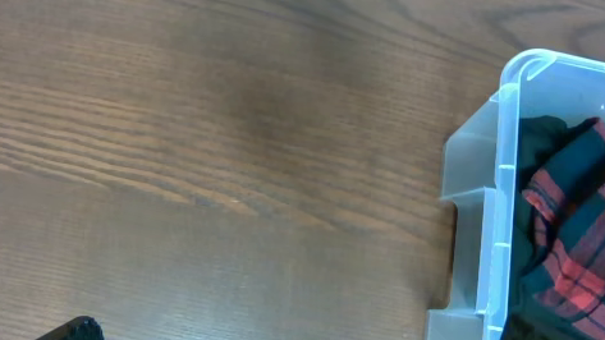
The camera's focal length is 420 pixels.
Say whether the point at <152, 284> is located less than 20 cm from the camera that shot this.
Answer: No.
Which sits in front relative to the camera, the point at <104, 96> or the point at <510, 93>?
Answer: The point at <510, 93>.
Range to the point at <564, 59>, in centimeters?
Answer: About 28.9 cm.
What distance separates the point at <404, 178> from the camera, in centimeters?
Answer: About 39.8 cm.
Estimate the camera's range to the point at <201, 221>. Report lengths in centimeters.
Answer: About 36.5 cm.
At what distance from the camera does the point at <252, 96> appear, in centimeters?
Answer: About 39.7 cm.
